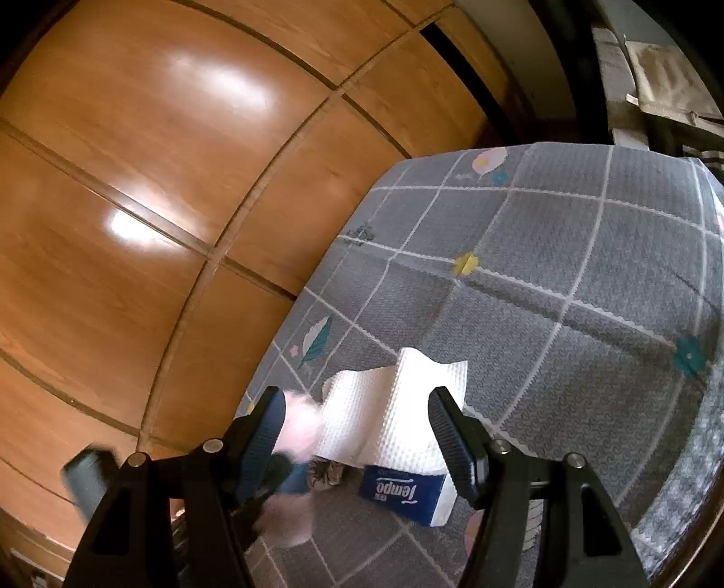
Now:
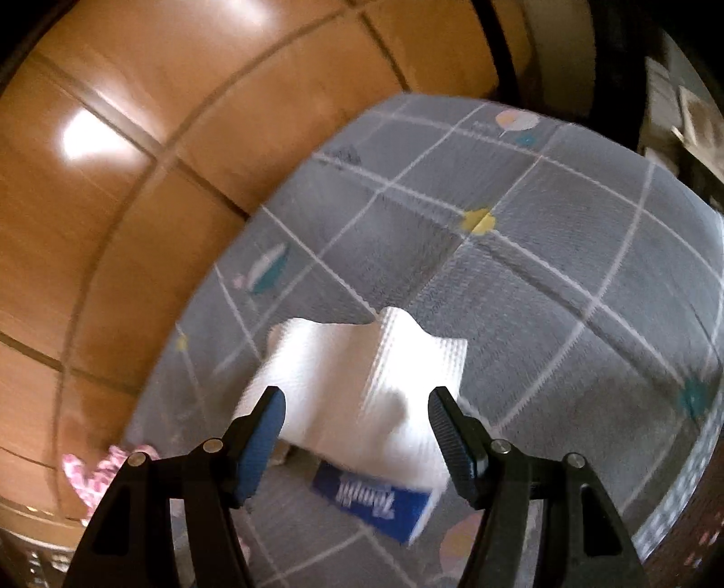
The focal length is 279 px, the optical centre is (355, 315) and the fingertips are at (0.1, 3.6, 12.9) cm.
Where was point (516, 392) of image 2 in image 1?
[511, 394]
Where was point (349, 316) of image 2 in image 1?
[381, 363]
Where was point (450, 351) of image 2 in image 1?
[456, 372]
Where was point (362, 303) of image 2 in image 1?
[390, 351]
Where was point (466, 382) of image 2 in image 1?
[470, 394]
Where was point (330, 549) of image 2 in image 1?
[376, 551]
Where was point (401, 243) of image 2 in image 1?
[412, 299]
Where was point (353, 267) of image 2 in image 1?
[380, 325]
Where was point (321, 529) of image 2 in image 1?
[369, 535]
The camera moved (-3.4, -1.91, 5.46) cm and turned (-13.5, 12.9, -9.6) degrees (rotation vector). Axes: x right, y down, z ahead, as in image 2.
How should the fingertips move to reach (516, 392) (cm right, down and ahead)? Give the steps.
In image 1: (511, 394)
Lens distortion: large, but it mostly cancels out here
Corrected for the turn = (511, 394) rotated by (13.5, -12.9, 9.6) degrees = (424, 339)
Parallax in x = 424 - 516 = -92 px
Pixels from centre = 424 - 355 = 69 px
Depth = (focal length × move right - pixels from centre × move ahead) / parallax = (279 × (-3.4) - 69 × 5.46) / (-92) = (-948.6 - 376.74) / (-92) = -1325.34 / (-92) = 14.4 cm
Right of the camera ≈ 9.7 cm
Down from the camera ≈ 4.7 cm
Offset = (right, down, depth) - fingertips = (9.7, 4.7, 14.4) - (0.1, 3.6, 12.9) = (9.6, 1.1, 1.5) cm
Between the fingers? no
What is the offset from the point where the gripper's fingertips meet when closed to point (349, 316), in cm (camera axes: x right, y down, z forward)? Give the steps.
In image 1: (381, 363)
Lens distortion: small
Corrected for the turn = (381, 363) rotated by (13.5, -12.9, 9.6) degrees = (315, 295)
Parallax in x = 315 - 349 = -34 px
Pixels from centre = 315 - 355 = -40 px
Depth = (focal length × move right - pixels from centre × move ahead) / parallax = (279 × (-3.4) - (-40) × 5.46) / (-34) = (-948.6 - (-218.4)) / (-34) = -730.2 / (-34) = 21.5 cm
Right of the camera = (x - centre x) × depth / focal length = (349 - 355) × 21.5 / 279 = -0.5 cm
Down from the camera = (y - centre y) × depth / focal length = (316 - 315) × 21.5 / 279 = 0.1 cm
Offset = (right, down, depth) - fingertips = (-0.5, 0.1, 21.5) - (0.1, 3.6, 12.9) = (-0.6, -3.5, 8.6) cm
Between the fingers? no
